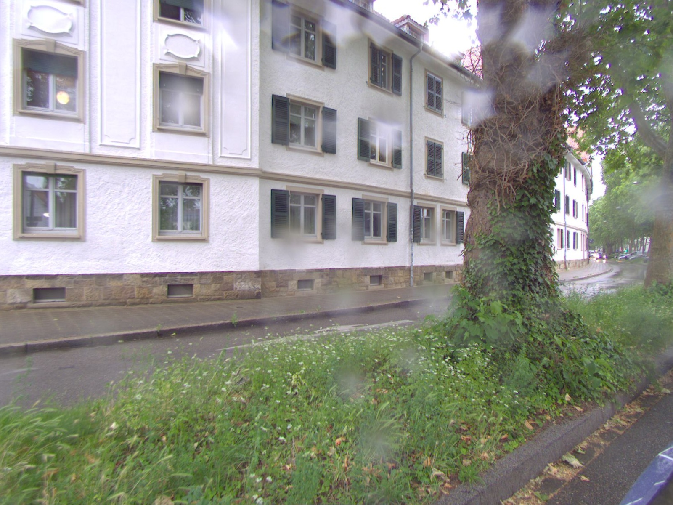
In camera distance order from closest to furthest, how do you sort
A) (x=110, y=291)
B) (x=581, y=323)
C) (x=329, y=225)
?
(x=581, y=323) → (x=110, y=291) → (x=329, y=225)

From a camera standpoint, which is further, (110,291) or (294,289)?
(294,289)

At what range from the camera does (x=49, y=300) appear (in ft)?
35.2

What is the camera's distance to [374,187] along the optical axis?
16092 mm

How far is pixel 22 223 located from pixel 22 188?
0.86 metres

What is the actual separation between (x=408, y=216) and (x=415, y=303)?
530 cm

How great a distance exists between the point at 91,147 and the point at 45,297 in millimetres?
3919

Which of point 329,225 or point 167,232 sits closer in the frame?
point 167,232

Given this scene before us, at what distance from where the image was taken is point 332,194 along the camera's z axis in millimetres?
14684

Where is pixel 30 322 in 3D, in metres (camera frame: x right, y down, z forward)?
(-6.33, 1.40, 8.66)

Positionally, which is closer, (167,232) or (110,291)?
(110,291)

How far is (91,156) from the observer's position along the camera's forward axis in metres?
10.9

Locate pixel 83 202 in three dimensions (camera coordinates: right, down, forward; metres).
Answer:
(-6.59, -1.27, 10.90)

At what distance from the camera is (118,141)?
443 inches

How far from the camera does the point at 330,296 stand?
13.4 metres

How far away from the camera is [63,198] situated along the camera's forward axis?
36.9 feet

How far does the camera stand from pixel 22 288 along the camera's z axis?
1034cm

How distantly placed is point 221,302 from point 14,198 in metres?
5.63

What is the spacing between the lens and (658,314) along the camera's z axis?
6.25 m

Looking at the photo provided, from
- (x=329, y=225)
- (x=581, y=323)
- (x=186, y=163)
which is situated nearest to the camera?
(x=581, y=323)

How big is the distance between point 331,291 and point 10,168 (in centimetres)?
958

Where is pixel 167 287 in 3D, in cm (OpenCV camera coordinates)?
(-475, 96, 1177)

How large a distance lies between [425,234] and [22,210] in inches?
570
